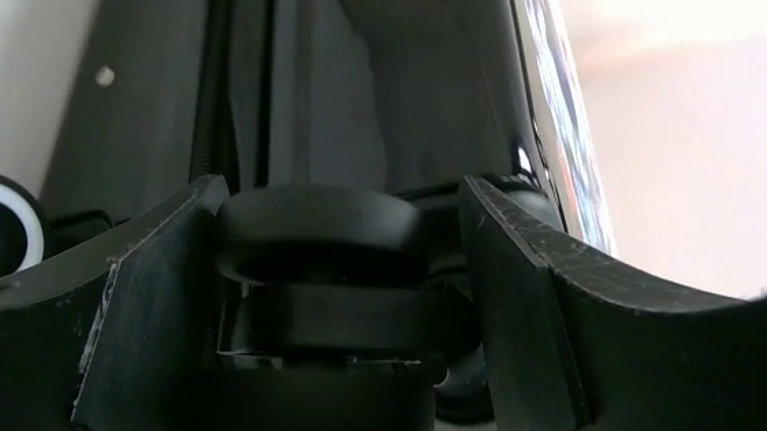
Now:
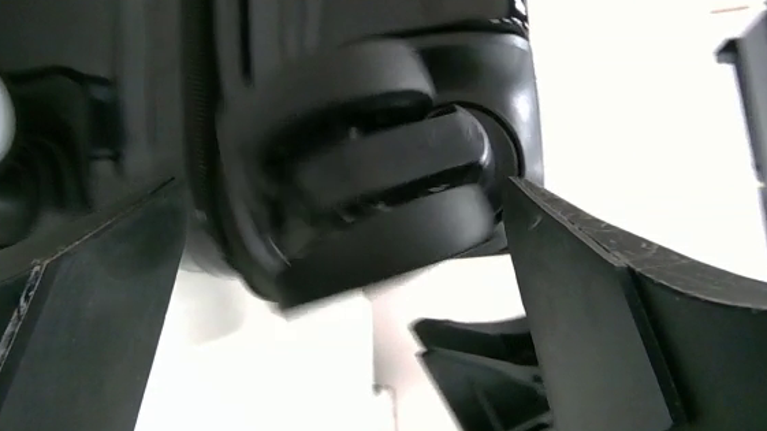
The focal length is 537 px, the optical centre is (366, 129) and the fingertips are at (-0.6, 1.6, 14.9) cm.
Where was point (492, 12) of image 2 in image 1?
[496, 171]
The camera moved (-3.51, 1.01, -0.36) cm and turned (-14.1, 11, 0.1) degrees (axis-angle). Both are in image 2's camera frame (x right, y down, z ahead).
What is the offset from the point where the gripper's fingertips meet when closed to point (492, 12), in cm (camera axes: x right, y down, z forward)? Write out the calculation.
Same point in image 1: (496, 171)
Lens distortion: small
With the camera's turn undone = (496, 171) rotated by (14.1, -11, -0.1) degrees = (391, 38)
Shift in x = 391 − 492 = -101 px
Pixels from centre = 391 − 366 = 25 px
Depth = (focal length × move right − pixels from centre × move ahead) / shift = (537 × (-3.51) − 25 × (-0.36)) / (-101) = (-1884.87 − (-9)) / (-101) = -1875.87 / (-101) = 18.6 cm
Right of the camera = (x − centre x) × depth / focal length = (492 − 366) × 18.6 / 537 = 4.4 cm
Down from the camera = (y − centre y) × depth / focal length = (12 − 129) × 18.6 / 537 = -4.1 cm
From the fingertips = (right, down, depth) − fingertips = (4.4, -4.1, 18.6) − (-0.6, 1.6, 14.9) = (5.0, -5.7, 3.7) cm
Between the fingers? no
